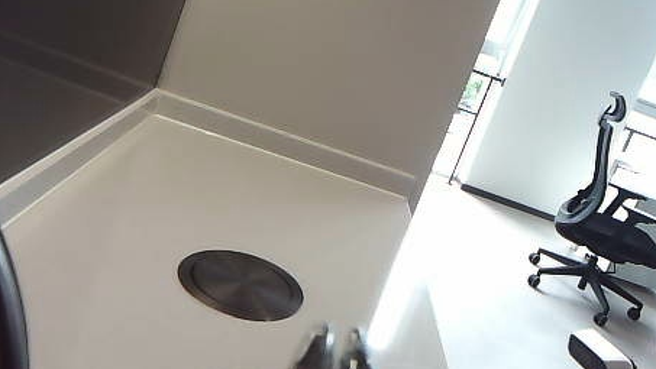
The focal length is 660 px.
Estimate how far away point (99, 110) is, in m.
1.06
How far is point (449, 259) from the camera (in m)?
3.26
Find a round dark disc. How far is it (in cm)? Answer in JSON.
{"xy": [241, 284], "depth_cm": 86.5}
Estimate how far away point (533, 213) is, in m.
4.49
